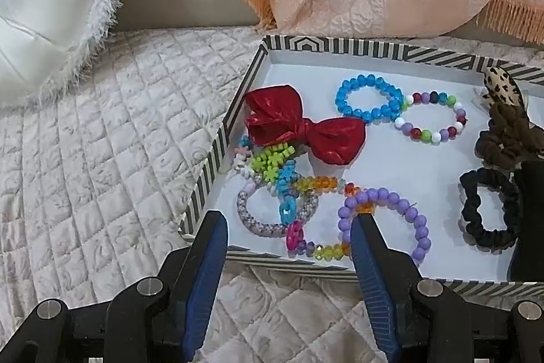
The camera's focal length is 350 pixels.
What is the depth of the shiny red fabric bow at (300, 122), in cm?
30.3
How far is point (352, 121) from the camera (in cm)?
29.4
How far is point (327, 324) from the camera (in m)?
0.205
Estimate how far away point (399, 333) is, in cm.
6.6
